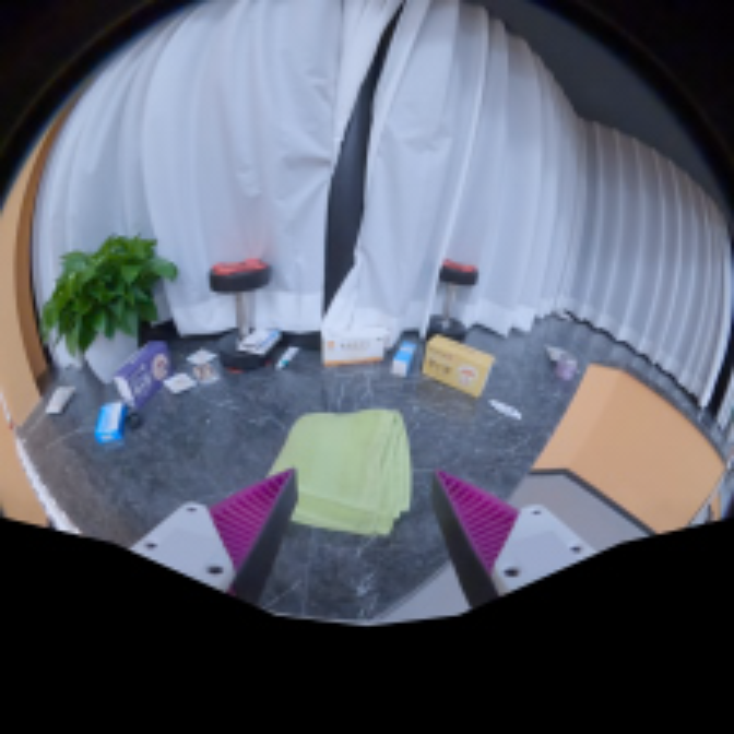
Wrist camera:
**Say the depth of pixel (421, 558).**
33.8 centimetres

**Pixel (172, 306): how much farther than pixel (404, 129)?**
16.5 centimetres

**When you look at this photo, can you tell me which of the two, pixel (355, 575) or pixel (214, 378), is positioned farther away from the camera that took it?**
pixel (214, 378)

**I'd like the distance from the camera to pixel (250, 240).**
63.7 centimetres

